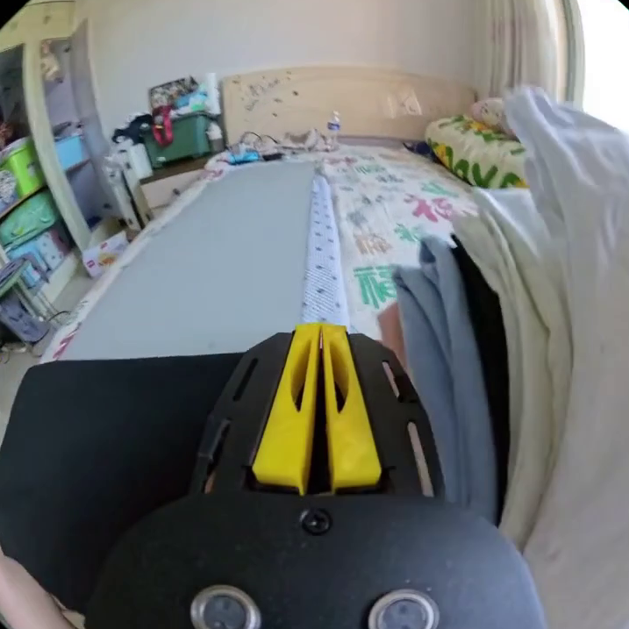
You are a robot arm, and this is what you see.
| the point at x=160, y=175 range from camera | 167.7 centimetres |
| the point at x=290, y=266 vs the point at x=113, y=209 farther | the point at x=113, y=209 |
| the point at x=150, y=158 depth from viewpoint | 173.1 centimetres |
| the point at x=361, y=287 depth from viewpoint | 47.8 centimetres |
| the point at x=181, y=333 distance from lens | 40.9 centimetres |
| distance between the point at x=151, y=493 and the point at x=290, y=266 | 47.3 centimetres |
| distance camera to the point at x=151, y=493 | 20.5 centimetres |
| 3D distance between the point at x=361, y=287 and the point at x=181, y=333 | 34.9 centimetres |
